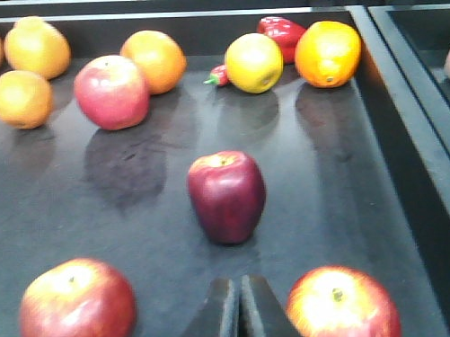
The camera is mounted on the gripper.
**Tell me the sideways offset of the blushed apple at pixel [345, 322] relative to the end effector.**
right 0.069 m

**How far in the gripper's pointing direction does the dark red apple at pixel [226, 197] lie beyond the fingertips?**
roughly 0.263 m

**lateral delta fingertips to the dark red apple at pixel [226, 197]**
left 0.004 m

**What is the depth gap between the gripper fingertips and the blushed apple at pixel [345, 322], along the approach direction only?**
roughly 0.125 m

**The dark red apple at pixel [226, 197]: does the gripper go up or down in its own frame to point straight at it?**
down

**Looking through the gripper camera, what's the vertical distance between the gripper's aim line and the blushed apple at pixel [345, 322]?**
down 0.102 m

